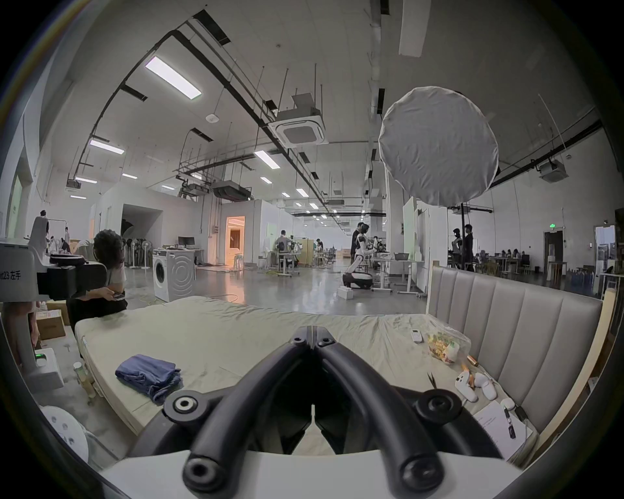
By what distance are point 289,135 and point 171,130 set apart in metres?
5.225

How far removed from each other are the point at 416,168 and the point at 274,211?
24.065 feet

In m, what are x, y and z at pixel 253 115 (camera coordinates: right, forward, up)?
(-1.214, 3.009, 2.757)

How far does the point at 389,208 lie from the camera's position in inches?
227.41

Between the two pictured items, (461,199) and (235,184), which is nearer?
(461,199)

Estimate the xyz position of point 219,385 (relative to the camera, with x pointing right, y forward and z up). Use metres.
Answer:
(-0.305, 0.447, -0.445)

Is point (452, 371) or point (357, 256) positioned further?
point (357, 256)

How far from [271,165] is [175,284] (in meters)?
4.202

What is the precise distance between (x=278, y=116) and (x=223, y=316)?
356.0 cm

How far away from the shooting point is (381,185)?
284.30 inches

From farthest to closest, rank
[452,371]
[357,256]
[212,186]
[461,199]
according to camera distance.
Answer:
[212,186]
[357,256]
[461,199]
[452,371]

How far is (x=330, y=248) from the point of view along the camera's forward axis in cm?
747.5

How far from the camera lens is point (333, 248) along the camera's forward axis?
738.4 cm

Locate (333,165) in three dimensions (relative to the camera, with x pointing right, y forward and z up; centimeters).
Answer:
(99.6, 807.6, 396.6)

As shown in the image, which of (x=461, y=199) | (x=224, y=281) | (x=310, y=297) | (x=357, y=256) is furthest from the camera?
(x=224, y=281)

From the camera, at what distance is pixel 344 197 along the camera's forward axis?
26.316 feet

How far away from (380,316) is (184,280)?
2928 millimetres

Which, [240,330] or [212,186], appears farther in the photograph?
[212,186]

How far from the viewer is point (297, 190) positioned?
7.869m

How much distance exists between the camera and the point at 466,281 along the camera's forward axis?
0.654m

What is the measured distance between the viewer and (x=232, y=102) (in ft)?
13.078

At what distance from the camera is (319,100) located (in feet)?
13.823

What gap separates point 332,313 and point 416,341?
6.375ft
